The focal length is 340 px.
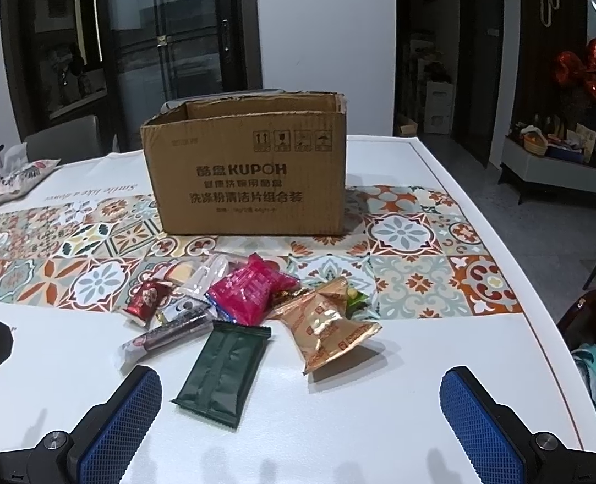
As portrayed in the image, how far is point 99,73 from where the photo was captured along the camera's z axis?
282.6 cm

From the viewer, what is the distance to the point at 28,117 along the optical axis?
4.915 feet

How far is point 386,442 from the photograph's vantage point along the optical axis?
0.196 meters

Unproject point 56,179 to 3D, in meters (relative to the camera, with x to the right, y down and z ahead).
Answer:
(-0.637, -0.178, 0.725)

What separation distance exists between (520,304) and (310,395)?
23.3 cm

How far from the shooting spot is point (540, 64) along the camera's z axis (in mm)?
1727

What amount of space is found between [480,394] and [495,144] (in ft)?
9.490

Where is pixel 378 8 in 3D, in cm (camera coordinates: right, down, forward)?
(33.5, -100.6, 117.3)

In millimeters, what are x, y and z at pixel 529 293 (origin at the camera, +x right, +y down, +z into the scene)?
(247, 51, 299)

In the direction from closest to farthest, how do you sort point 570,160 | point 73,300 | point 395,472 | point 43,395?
point 395,472 → point 43,395 → point 73,300 → point 570,160

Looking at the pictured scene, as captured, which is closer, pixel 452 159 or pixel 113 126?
pixel 113 126

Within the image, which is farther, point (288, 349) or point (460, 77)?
point (460, 77)

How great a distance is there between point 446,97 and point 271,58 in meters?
2.541

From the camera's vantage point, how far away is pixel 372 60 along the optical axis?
1310mm

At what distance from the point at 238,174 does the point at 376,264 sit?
0.590 feet

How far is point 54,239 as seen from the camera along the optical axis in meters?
0.454

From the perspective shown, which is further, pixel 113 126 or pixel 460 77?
pixel 460 77

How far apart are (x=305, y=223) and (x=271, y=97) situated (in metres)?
0.196

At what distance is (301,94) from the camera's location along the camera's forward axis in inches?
17.42

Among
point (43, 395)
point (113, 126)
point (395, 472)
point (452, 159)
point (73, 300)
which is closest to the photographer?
point (395, 472)

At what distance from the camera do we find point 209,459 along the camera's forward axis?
19.0 centimetres

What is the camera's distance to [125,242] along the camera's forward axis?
1.397 ft

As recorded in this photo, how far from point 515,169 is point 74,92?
3.810m
